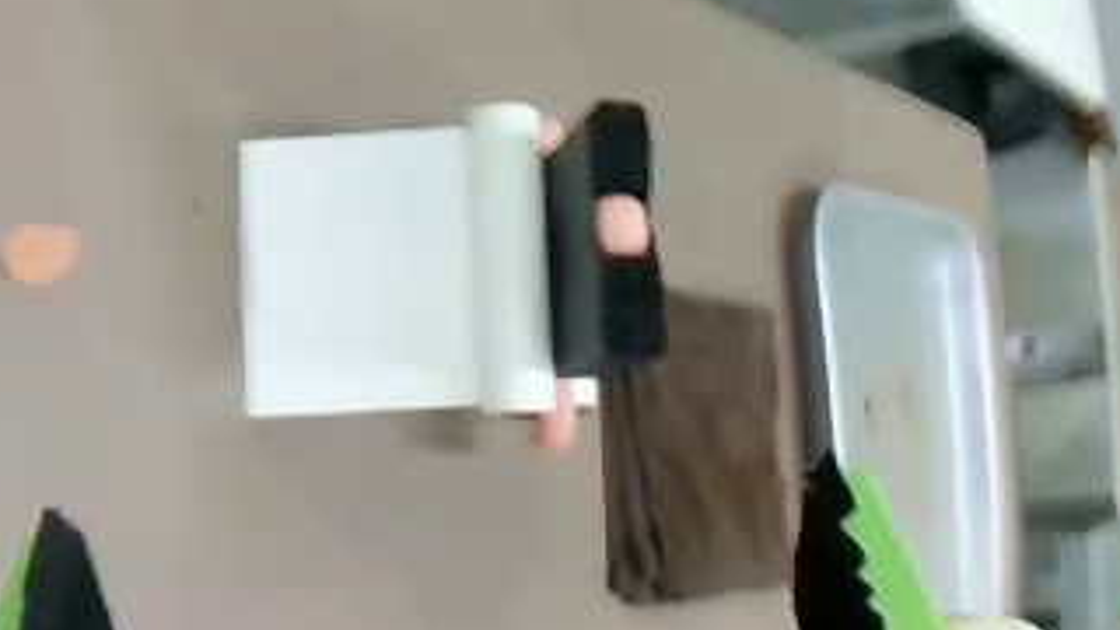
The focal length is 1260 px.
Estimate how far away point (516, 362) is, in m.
0.42
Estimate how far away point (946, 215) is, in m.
0.94
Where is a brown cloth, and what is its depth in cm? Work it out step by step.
Position in the image: (694, 481)
Opposite edges: (681, 295), (702, 595)
Span in the image = sqrt((702 - 681)^2 + (595 - 295)^2) = 301 px
Real span ≈ 16.0 cm
Depth = focal length * real span / span in the image = 1260 * 16.0 / 301 = 67.0 cm
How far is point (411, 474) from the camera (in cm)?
50.5
